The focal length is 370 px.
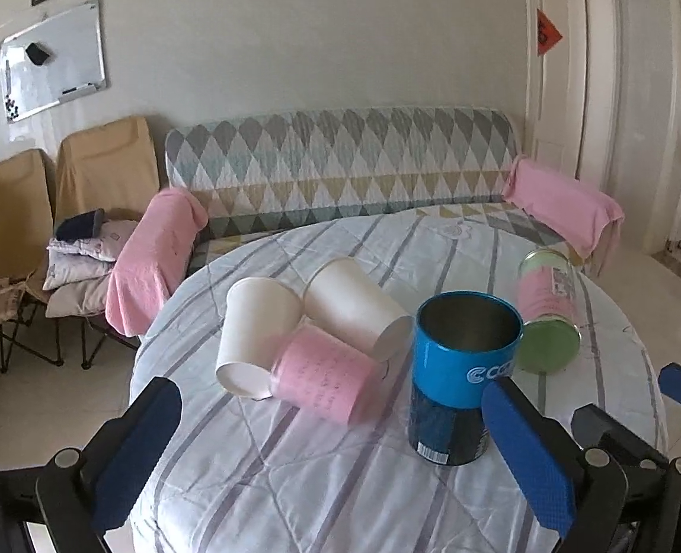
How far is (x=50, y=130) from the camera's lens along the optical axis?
113.1 cm

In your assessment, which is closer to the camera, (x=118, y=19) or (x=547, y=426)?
(x=547, y=426)

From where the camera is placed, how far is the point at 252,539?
0.178 m

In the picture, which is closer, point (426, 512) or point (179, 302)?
point (426, 512)

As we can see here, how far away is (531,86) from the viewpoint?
5.195 ft

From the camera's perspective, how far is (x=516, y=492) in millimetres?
194

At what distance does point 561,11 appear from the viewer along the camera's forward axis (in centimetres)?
173.3

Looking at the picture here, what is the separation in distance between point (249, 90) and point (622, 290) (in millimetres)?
2085

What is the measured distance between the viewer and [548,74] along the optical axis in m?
2.069

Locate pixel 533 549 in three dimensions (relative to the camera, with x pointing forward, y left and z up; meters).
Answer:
(0.155, -0.122, -0.169)

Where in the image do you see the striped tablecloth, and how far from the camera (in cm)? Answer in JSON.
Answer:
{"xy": [338, 507], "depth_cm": 19.8}

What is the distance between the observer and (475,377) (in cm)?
17.9

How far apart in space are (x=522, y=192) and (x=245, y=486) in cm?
162.2

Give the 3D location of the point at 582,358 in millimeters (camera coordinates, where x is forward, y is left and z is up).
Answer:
(291, -235, -80)

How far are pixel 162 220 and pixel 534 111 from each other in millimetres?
1899

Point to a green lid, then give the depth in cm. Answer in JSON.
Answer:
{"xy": [548, 320], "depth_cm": 26.1}

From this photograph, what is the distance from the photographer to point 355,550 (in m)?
0.172

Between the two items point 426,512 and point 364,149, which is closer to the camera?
point 426,512

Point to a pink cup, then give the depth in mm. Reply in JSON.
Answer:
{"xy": [323, 377], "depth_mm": 240}

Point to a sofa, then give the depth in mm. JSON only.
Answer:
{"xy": [338, 169], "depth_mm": 1366}

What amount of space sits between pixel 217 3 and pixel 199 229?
36.75 inches
